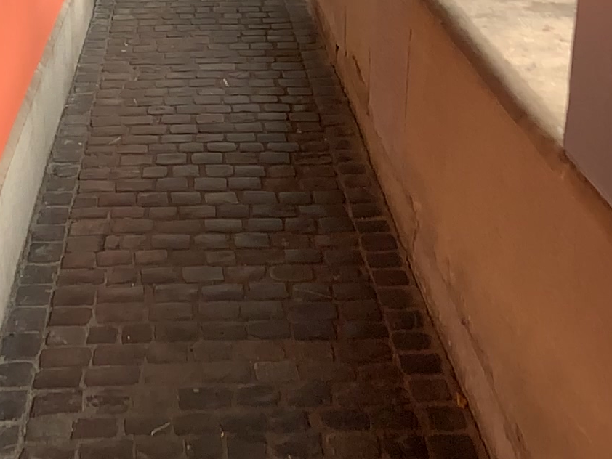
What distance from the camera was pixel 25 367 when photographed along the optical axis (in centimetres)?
250

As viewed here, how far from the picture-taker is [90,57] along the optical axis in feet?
14.8

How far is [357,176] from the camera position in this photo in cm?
347

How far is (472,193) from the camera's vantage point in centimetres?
228

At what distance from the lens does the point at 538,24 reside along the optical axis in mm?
2358

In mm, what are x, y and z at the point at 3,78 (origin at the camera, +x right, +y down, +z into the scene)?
(-760, -377, 2860)

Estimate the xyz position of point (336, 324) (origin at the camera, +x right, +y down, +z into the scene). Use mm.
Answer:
(68, 215, 2700)

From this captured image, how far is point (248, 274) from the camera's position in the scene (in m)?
2.91

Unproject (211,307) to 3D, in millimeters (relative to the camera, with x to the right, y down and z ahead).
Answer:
(-225, 183, 2752)

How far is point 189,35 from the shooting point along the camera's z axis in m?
4.77

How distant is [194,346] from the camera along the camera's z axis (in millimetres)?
2598

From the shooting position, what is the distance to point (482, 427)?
7.61ft
